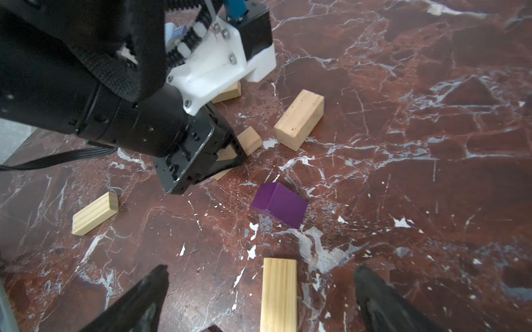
Horizontal direction the pale block near x=279, y=272 must be moved in the image to align with the gripper: left.
Measured from the gripper's fingertips, the farther of the wood block near x=296, y=123 and the purple block near x=276, y=202 is the wood block.
Sliding the pale block near x=279, y=272 over to the purple block near x=276, y=202 would move it in the image in this vertical direction: up.
